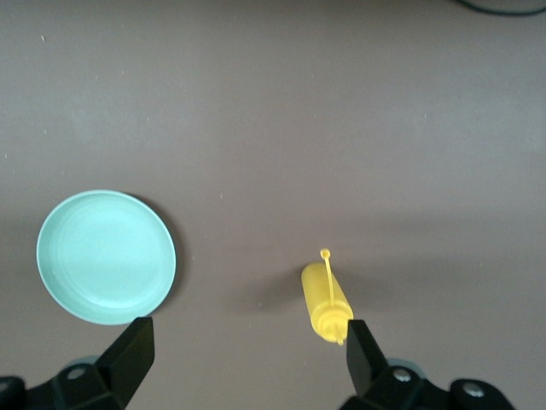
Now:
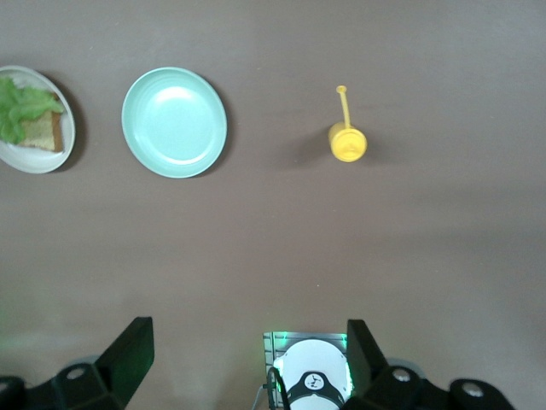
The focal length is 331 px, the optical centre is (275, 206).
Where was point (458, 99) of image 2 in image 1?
[447, 241]
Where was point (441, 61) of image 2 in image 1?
[428, 201]
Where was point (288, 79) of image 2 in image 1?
[255, 210]
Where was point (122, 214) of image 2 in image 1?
[24, 366]
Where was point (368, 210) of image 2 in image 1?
[348, 362]
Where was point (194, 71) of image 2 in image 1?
[137, 194]
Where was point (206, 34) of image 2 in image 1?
[156, 153]
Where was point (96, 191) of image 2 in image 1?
out of view
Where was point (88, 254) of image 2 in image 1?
out of view
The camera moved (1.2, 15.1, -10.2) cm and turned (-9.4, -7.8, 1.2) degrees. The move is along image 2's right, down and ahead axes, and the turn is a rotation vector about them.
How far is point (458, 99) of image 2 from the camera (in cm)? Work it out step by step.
Same point in image 1: (447, 241)
Lens distortion: small
Without the rotation = (447, 241) rotated by (9.4, 7.8, -1.2) degrees = (509, 183)
Disparity in y = 183 - 99 = 84 px
Pixels from centre = 183 - 206 = -23 px
Depth = (focal length * move down - pixels from centre * move ahead) / disparity = (331 * 15.1 - (-23) * (-10.2)) / 84 = (4998.1 - 234.6) / 84 = 4763.5 / 84 = 56.7 cm
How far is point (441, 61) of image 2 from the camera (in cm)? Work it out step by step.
Same point in image 1: (428, 201)
Lens distortion: small
Without the rotation = (428, 201) rotated by (9.4, 7.8, -1.2) degrees = (489, 139)
Disparity in y = 139 - 61 = 78 px
Pixels from centre = 139 - 206 = -67 px
Depth = (focal length * move down - pixels from centre * move ahead) / disparity = (331 * 15.1 - (-67) * (-10.2)) / 78 = (4998.1 - 683.4) / 78 = 4314.7 / 78 = 55.3 cm
